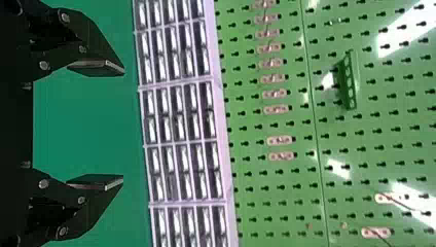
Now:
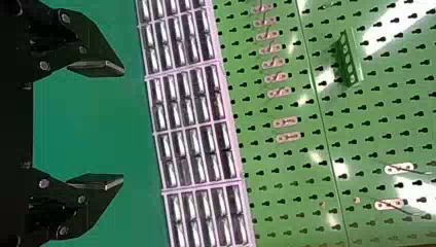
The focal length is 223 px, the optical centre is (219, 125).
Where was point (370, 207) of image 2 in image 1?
[356, 233]
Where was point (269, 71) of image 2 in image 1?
[268, 86]
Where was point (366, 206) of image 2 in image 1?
[352, 232]
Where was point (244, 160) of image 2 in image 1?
[234, 175]
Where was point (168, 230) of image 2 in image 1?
[152, 242]
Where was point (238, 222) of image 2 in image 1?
[221, 243]
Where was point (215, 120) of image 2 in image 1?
[206, 139]
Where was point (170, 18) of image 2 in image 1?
[167, 27]
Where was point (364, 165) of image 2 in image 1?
[355, 191]
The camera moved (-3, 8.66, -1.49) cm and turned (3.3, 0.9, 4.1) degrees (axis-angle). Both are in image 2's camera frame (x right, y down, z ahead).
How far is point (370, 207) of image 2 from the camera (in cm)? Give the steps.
Same point in image 1: (356, 233)
Lens distortion: small
Corrected for the turn = (356, 233) rotated by (-3.3, -0.9, -4.1) degrees = (363, 238)
Parallax in y = 238 - 207 = 31 px
Pixels from centre = 238 - 125 = 113 px
Depth = (focal length * move down - pixels from centre * move ahead) / parallax = (223 * 8.66 - 113 * (-1.49)) / 31 = (1931.18 - (-168.37)) / 31 = 2099.55 / 31 = 67.7 cm
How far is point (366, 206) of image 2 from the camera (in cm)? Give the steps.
Same point in image 1: (352, 232)
Lens distortion: small
Corrected for the turn = (352, 232) rotated by (-3.3, -0.9, -4.1) degrees = (359, 237)
Parallax in y = 237 - 206 = 31 px
Pixels from centre = 237 - 125 = 112 px
Depth = (focal length * move down - pixels from centre * move ahead) / parallax = (223 * 8.66 - 112 * (-1.49)) / 31 = (1931.18 - (-166.88)) / 31 = 2098.06 / 31 = 67.7 cm
